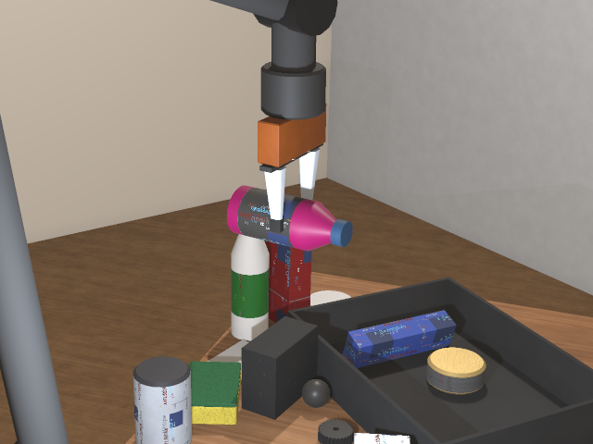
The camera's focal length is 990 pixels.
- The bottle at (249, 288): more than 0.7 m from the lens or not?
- yes
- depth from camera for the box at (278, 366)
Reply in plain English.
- Roughly 1.34 m.
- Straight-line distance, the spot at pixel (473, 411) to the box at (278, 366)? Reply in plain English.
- approx 0.29 m
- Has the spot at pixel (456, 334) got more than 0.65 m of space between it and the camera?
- yes
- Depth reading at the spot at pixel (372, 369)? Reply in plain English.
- It's 1.49 m away.
